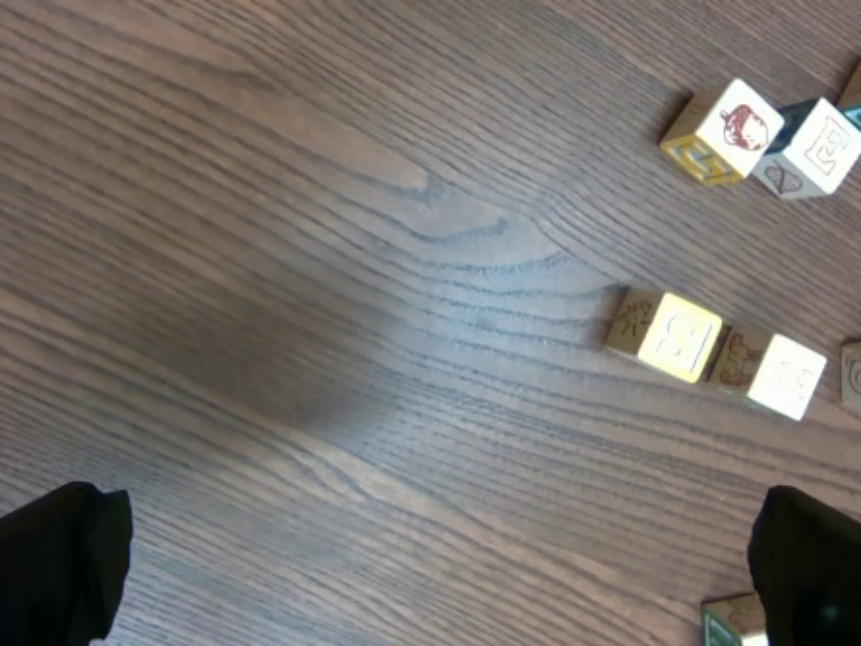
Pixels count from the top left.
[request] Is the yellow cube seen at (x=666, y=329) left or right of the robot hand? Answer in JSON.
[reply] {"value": "right"}
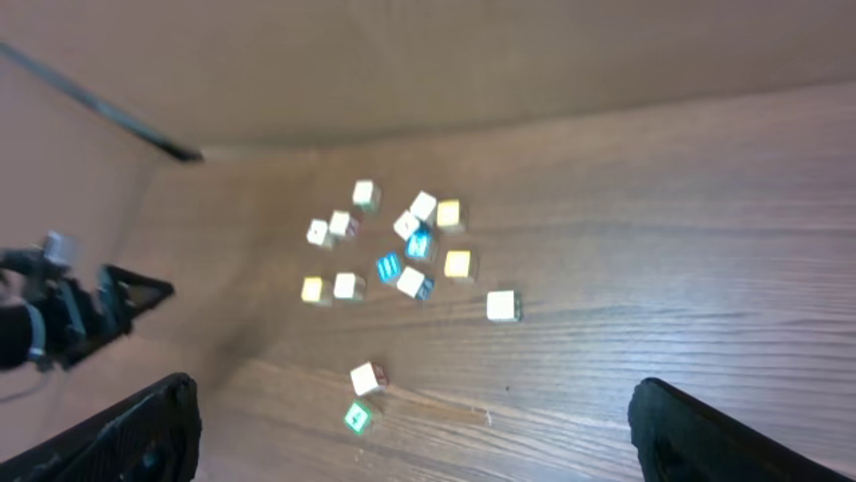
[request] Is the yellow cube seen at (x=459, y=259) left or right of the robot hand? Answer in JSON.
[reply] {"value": "right"}
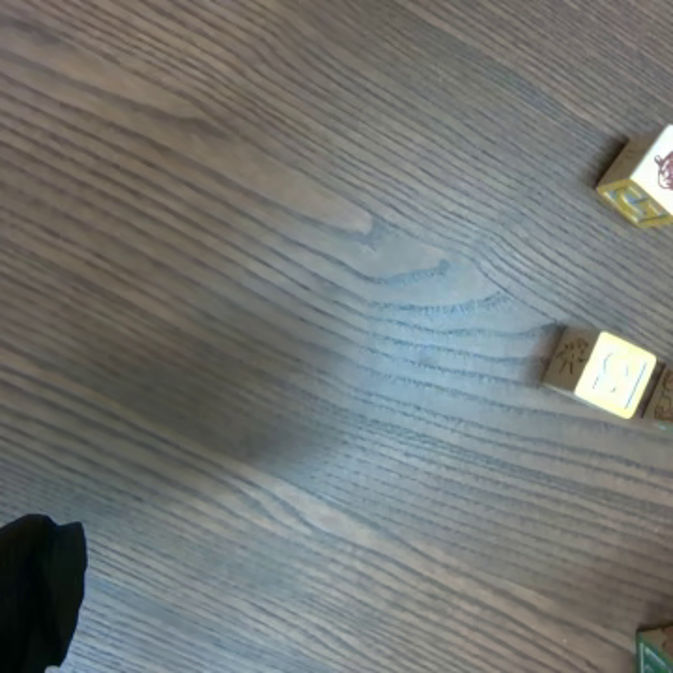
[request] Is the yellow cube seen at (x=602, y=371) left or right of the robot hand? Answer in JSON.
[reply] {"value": "right"}
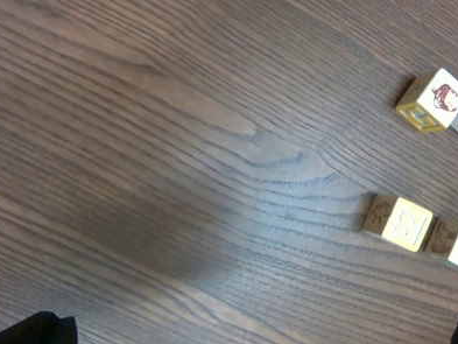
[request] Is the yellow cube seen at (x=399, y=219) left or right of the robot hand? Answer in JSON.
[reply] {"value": "right"}
